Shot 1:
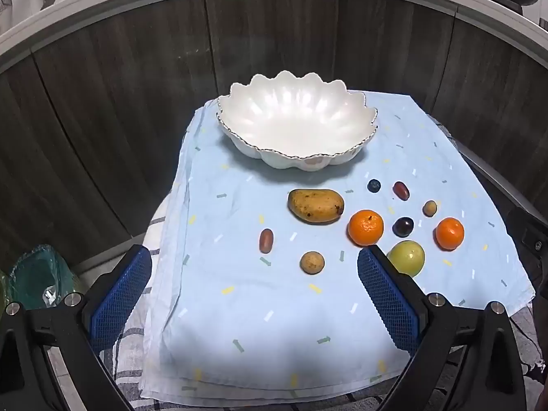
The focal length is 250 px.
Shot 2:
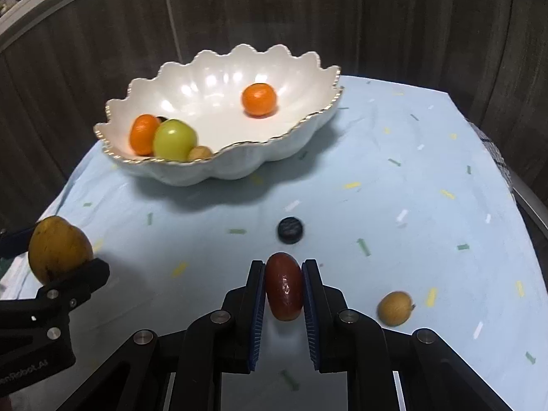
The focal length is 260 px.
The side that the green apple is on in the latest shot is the left.
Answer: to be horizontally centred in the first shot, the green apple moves left.
